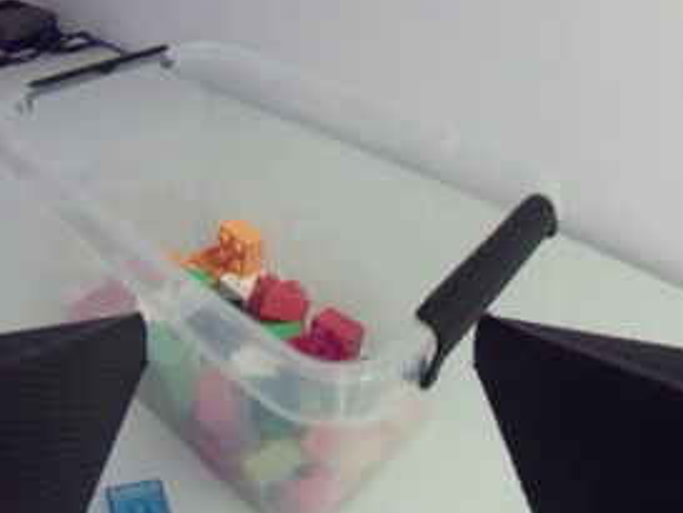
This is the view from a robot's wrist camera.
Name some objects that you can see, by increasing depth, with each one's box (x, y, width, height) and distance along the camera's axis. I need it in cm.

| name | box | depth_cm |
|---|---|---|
| green toy block | [250, 400, 53, 40] | 20.7 |
| green toy block | [240, 440, 68, 53] | 22.3 |
| red toy block | [195, 365, 50, 75] | 23.2 |
| green toy block | [145, 323, 55, 92] | 25.2 |
| red toy block | [288, 328, 65, 32] | 34.2 |
| red toy block | [248, 273, 62, 50] | 36.5 |
| red toy block | [310, 308, 55, 50] | 36.6 |
| orange toy block | [218, 220, 47, 55] | 40.5 |

